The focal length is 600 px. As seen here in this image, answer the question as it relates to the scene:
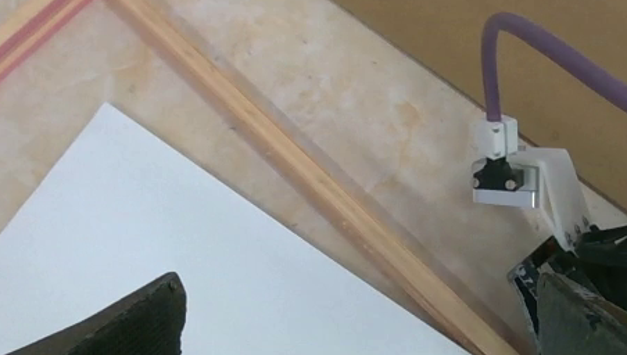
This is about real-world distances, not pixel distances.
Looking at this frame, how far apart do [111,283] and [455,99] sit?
273 mm

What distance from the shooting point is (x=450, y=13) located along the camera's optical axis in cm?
44.3

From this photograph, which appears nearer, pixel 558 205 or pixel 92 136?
pixel 558 205

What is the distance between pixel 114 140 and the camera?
1.471 feet

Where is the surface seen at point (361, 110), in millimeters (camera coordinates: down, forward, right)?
(-48, 433, 35)

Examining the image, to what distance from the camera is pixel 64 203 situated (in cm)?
44.0

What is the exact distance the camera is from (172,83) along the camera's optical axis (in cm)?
45.5

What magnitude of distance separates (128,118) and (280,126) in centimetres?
11.4

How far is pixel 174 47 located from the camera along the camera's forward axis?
0.458 m

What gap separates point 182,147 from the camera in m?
0.441

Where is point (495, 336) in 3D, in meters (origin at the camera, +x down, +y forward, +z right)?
(0.099, 0.363, 0.114)

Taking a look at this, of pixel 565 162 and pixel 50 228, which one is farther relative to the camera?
pixel 50 228

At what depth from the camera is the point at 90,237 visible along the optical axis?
431 mm

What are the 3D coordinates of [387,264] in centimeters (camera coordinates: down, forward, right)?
(5.7, 38.9, 4.9)

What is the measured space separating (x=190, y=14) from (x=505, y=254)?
29.2 cm

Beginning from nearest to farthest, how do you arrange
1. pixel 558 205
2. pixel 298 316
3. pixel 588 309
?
pixel 588 309 < pixel 558 205 < pixel 298 316

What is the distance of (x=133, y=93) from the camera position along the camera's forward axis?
45.6 centimetres

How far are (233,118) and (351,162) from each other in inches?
3.58

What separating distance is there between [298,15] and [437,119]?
131 millimetres

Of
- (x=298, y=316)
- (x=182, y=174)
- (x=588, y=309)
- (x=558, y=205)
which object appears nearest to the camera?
(x=588, y=309)

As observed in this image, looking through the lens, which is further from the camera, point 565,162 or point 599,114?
point 599,114

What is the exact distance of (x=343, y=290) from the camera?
1.312 ft

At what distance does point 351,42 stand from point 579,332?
1.180ft
